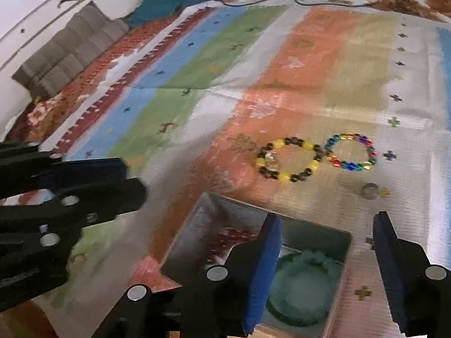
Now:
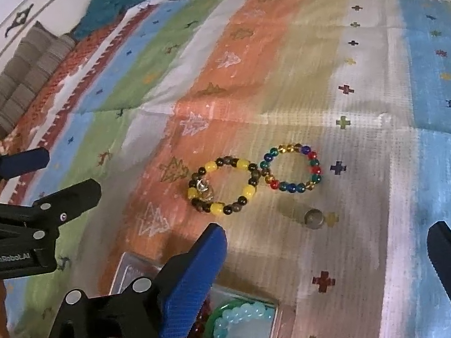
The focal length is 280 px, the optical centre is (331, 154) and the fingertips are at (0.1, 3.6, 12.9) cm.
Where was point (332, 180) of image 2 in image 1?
[384, 164]
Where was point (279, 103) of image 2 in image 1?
[339, 102]
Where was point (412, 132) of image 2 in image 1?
[448, 134]
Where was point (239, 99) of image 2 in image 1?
[304, 95]
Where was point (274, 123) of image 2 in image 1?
[335, 116]
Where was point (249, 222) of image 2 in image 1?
[312, 189]
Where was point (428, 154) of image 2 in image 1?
out of view
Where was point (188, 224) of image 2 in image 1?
[255, 187]
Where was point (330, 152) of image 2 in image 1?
[383, 143]
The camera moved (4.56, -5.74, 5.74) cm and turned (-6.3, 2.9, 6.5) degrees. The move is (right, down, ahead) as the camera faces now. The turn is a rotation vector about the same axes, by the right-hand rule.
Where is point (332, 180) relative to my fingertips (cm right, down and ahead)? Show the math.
Same point in image 1: (384, 164)
Lens distortion: small
With the camera's turn undone = (384, 164) rotated by (6.3, -2.9, -6.5) degrees = (369, 128)
Shift in y = 128 − 180 = -52 px
Pixels from centre = 128 − 154 = -26 px
Depth = (focal length × move down − pixels from centre × move ahead) ÷ shift = (280 × (-5.74) − (-26) × 5.74) ÷ (-52) = (-1607.2 − (-149.24)) ÷ (-52) = -1457.96 ÷ (-52) = 28.0 cm
Right of the camera = (x − centre x) × depth ÷ focal length = (332 − 331) × 28.0 ÷ 280 = 0.1 cm
Down from the camera = (y − centre y) × depth ÷ focal length = (180 − 154) × 28.0 ÷ 280 = 2.6 cm
From the fingertips = (right, down, depth) − fingertips = (0.1, 2.6, 28.0) − (0.1, 3.6, 12.9) = (0.0, -1.0, 15.1) cm
Would the fingertips close on that exact spot? no
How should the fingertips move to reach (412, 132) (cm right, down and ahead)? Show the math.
Same point in image 1: (448, 134)
Lens distortion: small
With the camera's turn undone = (448, 134) rotated by (6.3, -2.9, -6.5) degrees = (429, 91)
Shift in y = 91 − 132 = -41 px
Pixels from centre = 91 − 154 = -63 px
Depth = (focal length × move down − pixels from centre × move ahead) ÷ shift = (280 × (-5.74) − (-63) × 5.74) ÷ (-41) = (-1607.2 − (-361.62)) ÷ (-41) = -1245.58 ÷ (-41) = 30.4 cm
Right of the camera ≈ 9.1 cm
Down from the camera ≈ -2.6 cm
From the fingertips = (right, down, depth) − fingertips = (9.1, -2.6, 30.4) − (0.1, 3.6, 12.9) = (9.0, -6.2, 17.5) cm
Would the fingertips close on that exact spot? no
